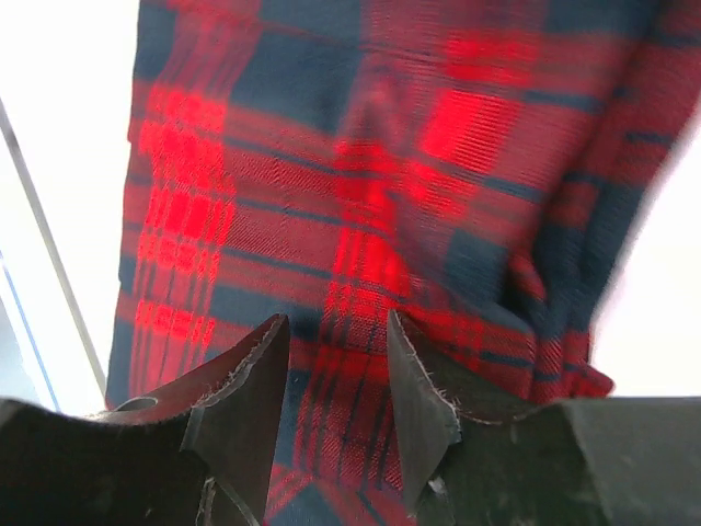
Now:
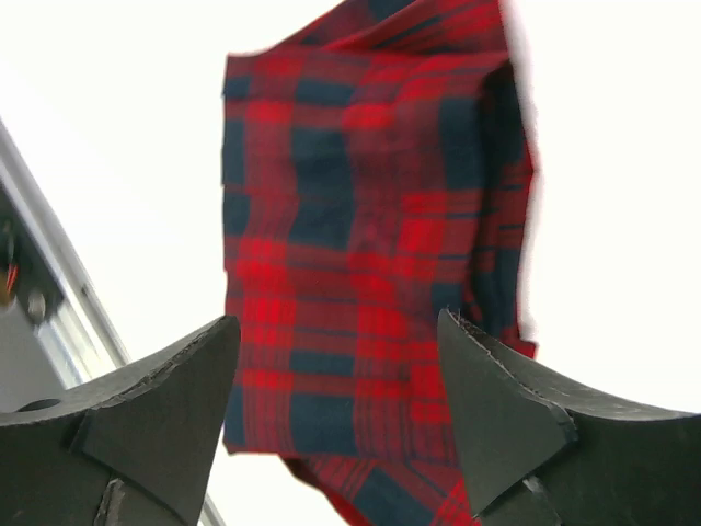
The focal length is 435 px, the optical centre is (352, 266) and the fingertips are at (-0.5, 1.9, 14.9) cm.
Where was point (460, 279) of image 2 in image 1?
[512, 233]
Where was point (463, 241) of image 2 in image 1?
[545, 157]
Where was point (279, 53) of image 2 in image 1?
out of view
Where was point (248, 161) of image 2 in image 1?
out of view
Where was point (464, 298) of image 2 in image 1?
[512, 264]
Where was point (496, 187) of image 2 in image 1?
[657, 38]
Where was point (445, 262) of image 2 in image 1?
[495, 193]
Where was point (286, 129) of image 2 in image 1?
out of view
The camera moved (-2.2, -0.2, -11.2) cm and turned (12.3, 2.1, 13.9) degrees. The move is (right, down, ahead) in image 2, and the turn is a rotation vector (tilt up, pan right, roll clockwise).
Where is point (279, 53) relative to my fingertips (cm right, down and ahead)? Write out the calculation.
Same point in image 1: out of view, so can't triangulate
Depth ≈ 25.9 cm
Right of the camera = (x - centre x) · depth / focal length = (279 - 352) · 25.9 / 435 = -4.3 cm
Down from the camera = (y - centre y) · depth / focal length = (53 - 266) · 25.9 / 435 = -12.7 cm
Offset = (right, down, depth) - fingertips = (-4.3, -12.7, 25.9) - (-0.5, 1.9, 14.9) = (-3.8, -14.6, 11.0) cm
Between the fingers? no
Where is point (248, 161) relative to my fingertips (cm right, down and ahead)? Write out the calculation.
Same point in image 1: out of view, so can't triangulate
Depth ≈ 27.8 cm
Right of the camera = (x - centre x) · depth / focal length = (248 - 352) · 27.8 / 435 = -6.6 cm
Down from the camera = (y - centre y) · depth / focal length = (161 - 266) · 27.8 / 435 = -6.7 cm
Offset = (right, down, depth) - fingertips = (-6.6, -6.7, 27.8) - (-0.5, 1.9, 14.9) = (-6.1, -8.6, 12.9) cm
Between the fingers? no
